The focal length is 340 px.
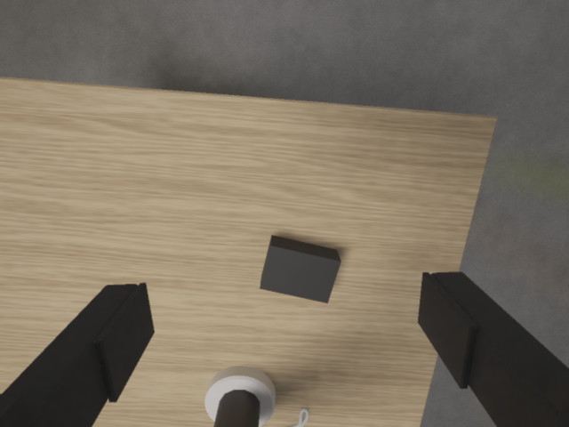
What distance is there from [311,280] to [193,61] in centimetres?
86.8

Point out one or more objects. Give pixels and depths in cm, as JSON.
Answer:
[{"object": "block", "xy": [300, 269], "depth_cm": 36.1}]

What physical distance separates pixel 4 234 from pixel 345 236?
0.387 m

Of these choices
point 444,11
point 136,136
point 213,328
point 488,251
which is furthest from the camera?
point 488,251

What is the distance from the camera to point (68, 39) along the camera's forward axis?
0.978 metres

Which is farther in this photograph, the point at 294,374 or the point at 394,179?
the point at 294,374

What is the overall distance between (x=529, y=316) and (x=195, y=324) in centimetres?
133.4

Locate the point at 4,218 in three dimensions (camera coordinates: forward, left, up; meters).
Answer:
(0.378, 0.312, -0.005)

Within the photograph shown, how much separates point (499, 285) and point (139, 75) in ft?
4.557

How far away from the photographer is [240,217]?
0.378 m

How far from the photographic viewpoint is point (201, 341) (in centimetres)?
42.6

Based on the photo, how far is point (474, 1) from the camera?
95.0cm

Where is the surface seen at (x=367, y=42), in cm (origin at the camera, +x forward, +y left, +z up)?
(98.0, -24.1, 49.6)

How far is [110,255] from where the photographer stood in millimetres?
391

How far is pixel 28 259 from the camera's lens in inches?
15.45

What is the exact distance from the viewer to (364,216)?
14.85 inches

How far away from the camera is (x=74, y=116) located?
1.134 ft

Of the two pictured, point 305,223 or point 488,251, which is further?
point 488,251
